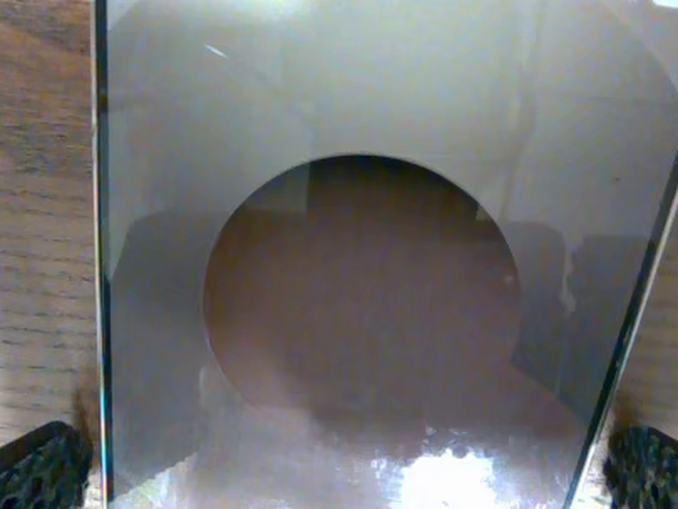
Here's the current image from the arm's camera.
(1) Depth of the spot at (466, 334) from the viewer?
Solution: About 80 millimetres from the camera.
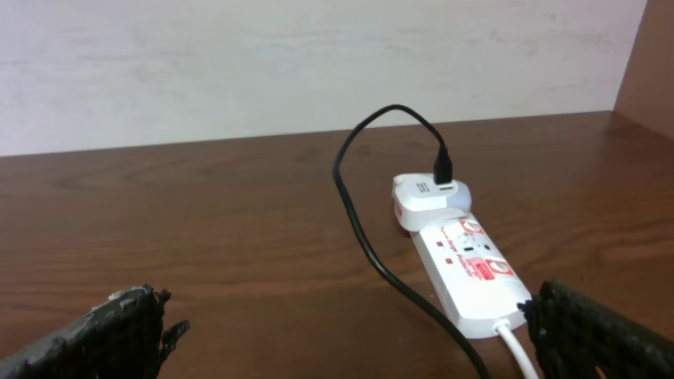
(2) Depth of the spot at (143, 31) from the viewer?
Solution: About 514 millimetres from the camera.
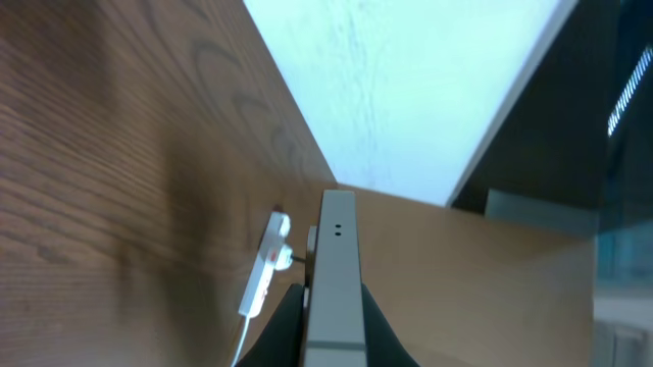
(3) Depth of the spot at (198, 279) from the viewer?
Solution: About 476 millimetres from the camera.
